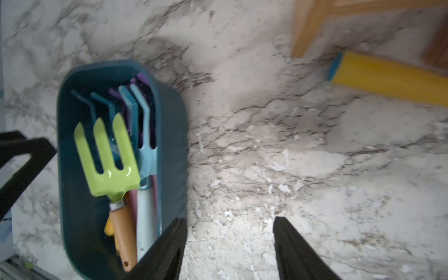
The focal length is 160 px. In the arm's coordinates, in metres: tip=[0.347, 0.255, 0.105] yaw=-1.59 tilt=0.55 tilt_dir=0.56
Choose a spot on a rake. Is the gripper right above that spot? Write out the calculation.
Rake: pixel (109, 157)
Going straight down, the gripper lands at: (251, 184)
Gap right in the picture ≈ -0.162 m
Gap up in the picture ≈ 0.028 m
Picture right, in the arm's axes = (cos(yaw), sin(yaw)) = (cos(-1.59), sin(-1.59)) = (-0.019, -1.000)
Picture up, in the arm's axes = (-sin(yaw), cos(yaw)) = (1.000, -0.019)
Move = gap right * picture right + gap up * picture up = -0.162 * (-0.019, -1.000) + 0.028 * (1.000, -0.019) = (0.031, 0.161) m
Goal = tip + move = (0.347, 0.255) + (0.031, 0.161) = (0.378, 0.416) m
Distance to move = sqrt(0.031^2 + 0.161^2) = 0.164 m
Lined up (within 0.02 m)? 0.164 >= 0.02, so no
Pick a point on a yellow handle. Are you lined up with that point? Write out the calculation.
Yellow handle: pixel (387, 80)
Going straight down, the gripper lands at: (251, 184)
Gap right in the picture ≈ 0.112 m
Gap up in the picture ≈ 0.095 m
Picture right, in the arm's axes = (cos(yaw), sin(yaw)) = (cos(-1.59), sin(-1.59)) = (-0.019, -1.000)
Picture up, in the arm's axes = (-sin(yaw), cos(yaw)) = (1.000, -0.019)
Move = gap right * picture right + gap up * picture up = 0.112 * (-0.019, -1.000) + 0.095 * (1.000, -0.019) = (0.093, -0.114) m
Goal = tip + move = (0.347, 0.255) + (0.093, -0.114) = (0.440, 0.141) m
Distance to move = sqrt(0.093^2 + (-0.114)^2) = 0.147 m
Lined up (within 0.02 m)? 0.147 >= 0.02, so no
